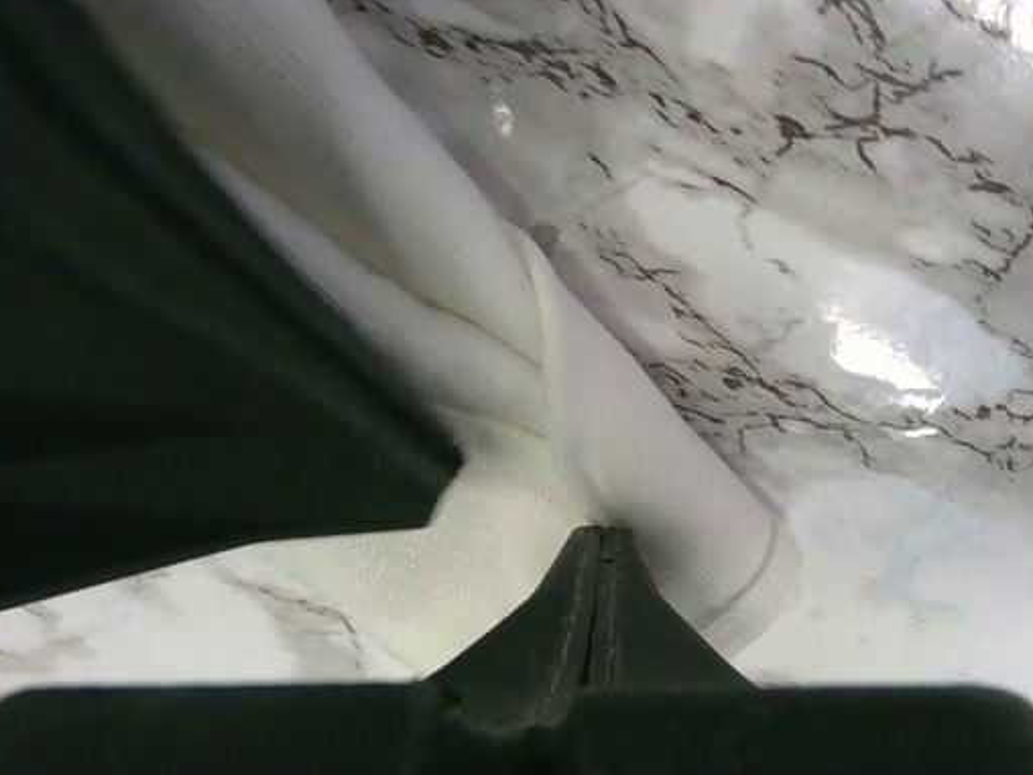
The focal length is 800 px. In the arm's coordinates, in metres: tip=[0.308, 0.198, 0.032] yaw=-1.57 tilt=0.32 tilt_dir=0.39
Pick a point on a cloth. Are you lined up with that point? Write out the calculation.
Cloth: at (572, 438)
Where the gripper would land: (618, 493)
Offset right in the picture ≈ -0.006 m
Offset up in the picture ≈ 0.021 m
Picture right, in the arm's axes = (cos(yaw), sin(yaw)) = (cos(-1.57), sin(-1.57)) = (0.001, -1.000)
Picture up, in the arm's axes = (-sin(yaw), cos(yaw)) = (1.000, 0.001)
Move = offset right × picture right + offset up × picture up = -0.006 × (0.001, -1.000) + 0.021 × (1.000, 0.001) = (0.021, 0.006) m
Target = tip + move = (0.308, 0.198) + (0.021, 0.006) = (0.329, 0.204) m
Length of the move = √(0.021² + 0.006²) = 0.022 m
Lined up (within 0.02 m)? 0.022 ≥ 0.02, so no
